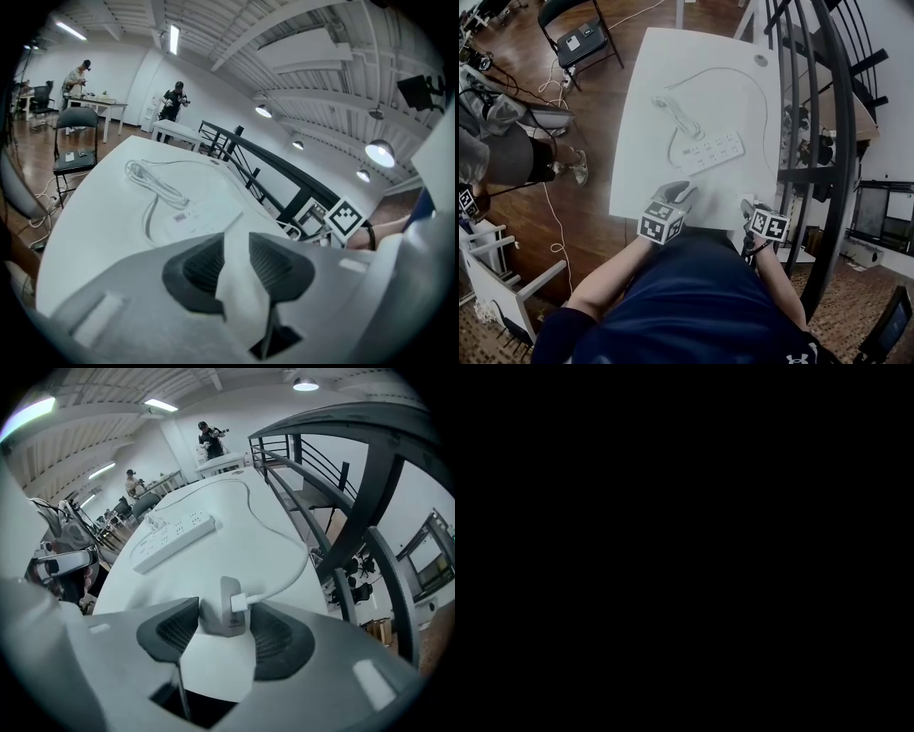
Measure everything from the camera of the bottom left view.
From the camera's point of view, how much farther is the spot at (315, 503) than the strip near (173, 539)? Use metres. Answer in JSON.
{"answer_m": 2.13}
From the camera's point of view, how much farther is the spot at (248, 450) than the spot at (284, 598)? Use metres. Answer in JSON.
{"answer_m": 2.33}
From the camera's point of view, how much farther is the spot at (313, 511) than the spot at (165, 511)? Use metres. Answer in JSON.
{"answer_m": 1.95}
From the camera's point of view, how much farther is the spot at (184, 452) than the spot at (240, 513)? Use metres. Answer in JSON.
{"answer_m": 2.31}
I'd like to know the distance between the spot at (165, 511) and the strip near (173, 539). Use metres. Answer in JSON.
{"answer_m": 0.30}
